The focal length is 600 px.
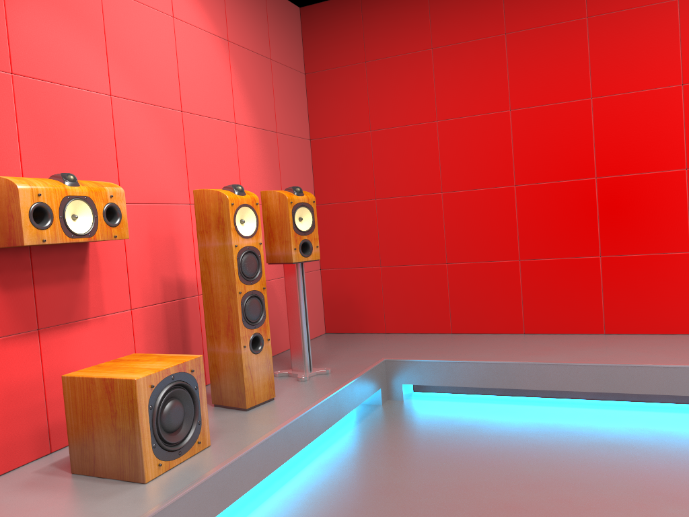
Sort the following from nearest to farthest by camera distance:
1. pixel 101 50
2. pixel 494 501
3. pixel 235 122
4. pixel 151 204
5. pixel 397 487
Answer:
pixel 494 501
pixel 397 487
pixel 101 50
pixel 151 204
pixel 235 122

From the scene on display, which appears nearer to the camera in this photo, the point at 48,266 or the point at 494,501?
the point at 494,501

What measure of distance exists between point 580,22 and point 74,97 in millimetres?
2997

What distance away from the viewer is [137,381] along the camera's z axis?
6.55 feet

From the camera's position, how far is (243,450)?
7.37ft

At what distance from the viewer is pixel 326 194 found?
4558 mm

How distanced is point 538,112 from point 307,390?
2.34m

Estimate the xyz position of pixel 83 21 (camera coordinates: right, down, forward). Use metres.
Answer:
(-1.15, -1.04, 2.64)

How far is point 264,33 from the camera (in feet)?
13.2

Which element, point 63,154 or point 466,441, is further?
point 466,441

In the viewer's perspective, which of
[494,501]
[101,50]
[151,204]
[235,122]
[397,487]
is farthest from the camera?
[235,122]

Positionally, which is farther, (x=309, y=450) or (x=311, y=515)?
(x=309, y=450)

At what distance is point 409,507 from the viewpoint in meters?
2.23

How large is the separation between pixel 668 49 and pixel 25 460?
3953 millimetres

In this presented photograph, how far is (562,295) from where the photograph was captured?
12.8 feet

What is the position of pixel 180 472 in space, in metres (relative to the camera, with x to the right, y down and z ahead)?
(-0.57, 0.75, 2.08)

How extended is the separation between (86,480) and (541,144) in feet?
10.6

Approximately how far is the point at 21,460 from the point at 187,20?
235 cm

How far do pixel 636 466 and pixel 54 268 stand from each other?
2.51 m

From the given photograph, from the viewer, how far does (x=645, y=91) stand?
3.63 m

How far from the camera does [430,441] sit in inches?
113

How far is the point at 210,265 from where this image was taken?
2798 mm

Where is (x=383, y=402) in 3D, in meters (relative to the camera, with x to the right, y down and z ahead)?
(0.23, 0.85, 3.54)
